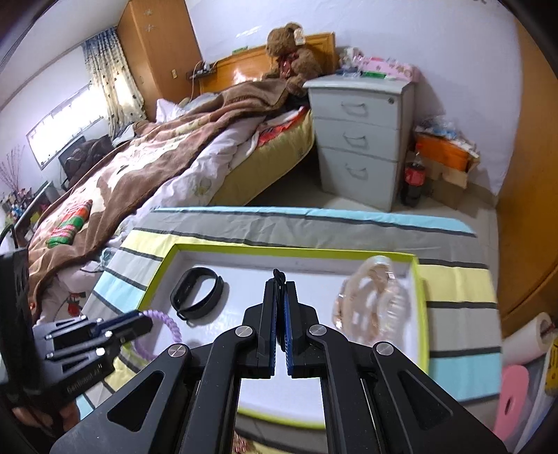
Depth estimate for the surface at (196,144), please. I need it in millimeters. 758
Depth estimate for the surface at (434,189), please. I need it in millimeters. 841
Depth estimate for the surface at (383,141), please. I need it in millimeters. 698
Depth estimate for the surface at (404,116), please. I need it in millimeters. 614
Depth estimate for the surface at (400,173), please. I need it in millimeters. 815
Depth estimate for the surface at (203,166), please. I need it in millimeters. 596
